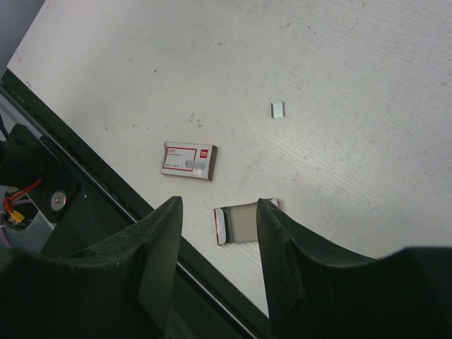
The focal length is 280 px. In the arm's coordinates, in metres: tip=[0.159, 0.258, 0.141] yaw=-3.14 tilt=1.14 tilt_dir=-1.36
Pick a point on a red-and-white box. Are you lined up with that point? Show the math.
Red-and-white box: pixel (192, 160)
Where the gripper would land if it went straight down: (279, 216)
Offset right in the image ≈ -0.094 m
Offset up in the image ≈ 0.064 m
Image right, in the arm's axes = (cos(yaw), sin(yaw)) = (cos(-3.14), sin(-3.14)) = (-1.000, -0.002)
Image up, in the arm's axes = (-sin(yaw), cos(yaw)) = (0.002, -1.000)
Move = offset right × image right + offset up × image up = -0.094 × (-1.000, -0.002) + 0.064 × (0.002, -1.000) = (0.094, -0.064) m
Target = tip + move = (0.159, 0.258) + (0.094, -0.064) = (0.253, 0.194) m
Length of the move = √(0.094² + (-0.064)²) = 0.114 m
Lined up (within 0.02 m)? 0.114 ≥ 0.02, so no
